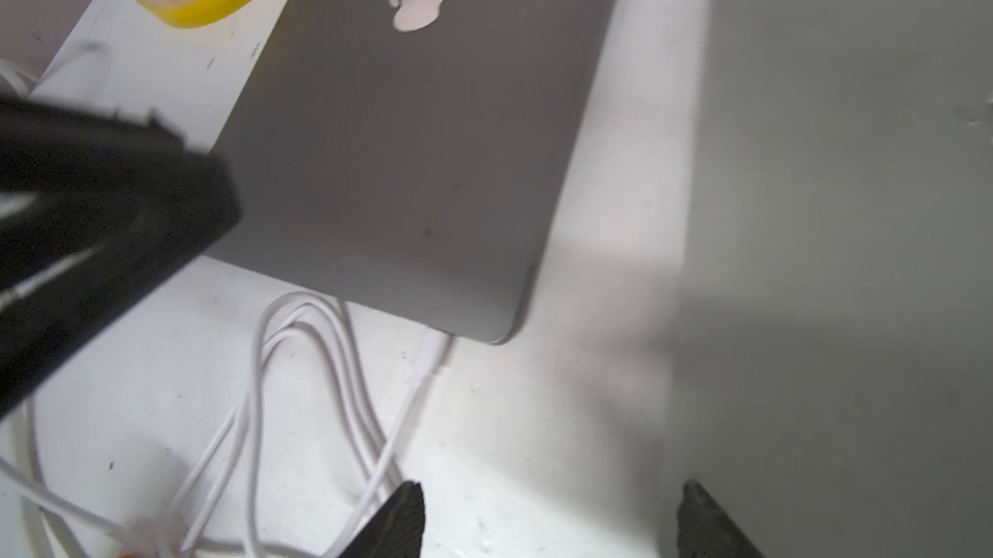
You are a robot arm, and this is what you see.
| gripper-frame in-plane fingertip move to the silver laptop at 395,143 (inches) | left by 3.0, up by 2.3 |
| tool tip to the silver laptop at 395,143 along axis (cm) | 13.9 |
